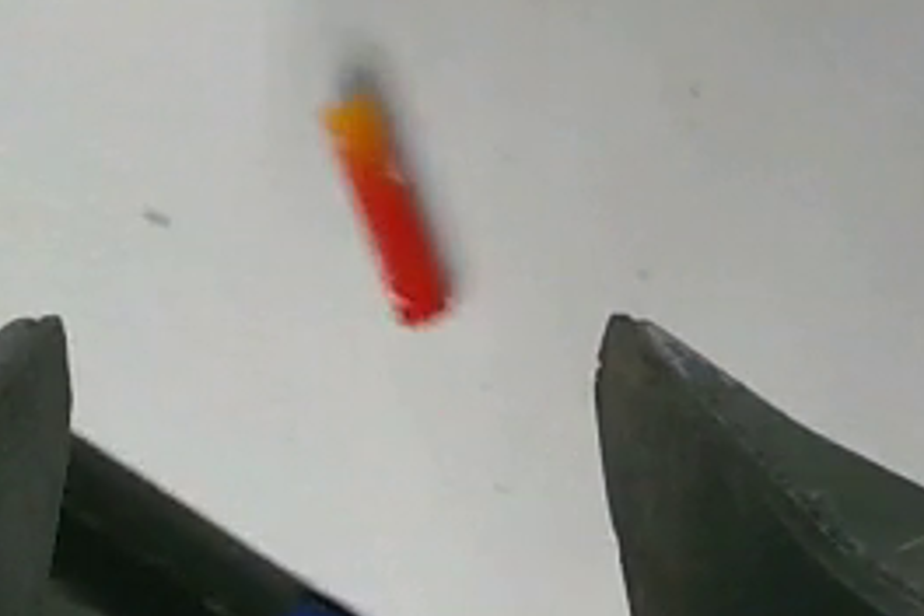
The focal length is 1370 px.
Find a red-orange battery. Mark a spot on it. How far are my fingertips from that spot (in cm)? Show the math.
Where the fingertips would meet: at (329, 349), depth ≈ 14.9 cm
Red-orange battery: at (362, 124), depth ≈ 24.7 cm
Ahead = object depth - fingertip depth = 24.7 - 14.9 = 9.8 cm
Right of the fingertips ≈ 0.5 cm
Down from the fingertips ≈ -2.9 cm
Straight-line distance = √(ahead² + right² + down²) = √(9.8² + 0.5² + (-2.9)²) = 10.2 cm
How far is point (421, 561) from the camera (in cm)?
27.6
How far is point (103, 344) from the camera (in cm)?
30.4
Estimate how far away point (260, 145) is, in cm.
26.9
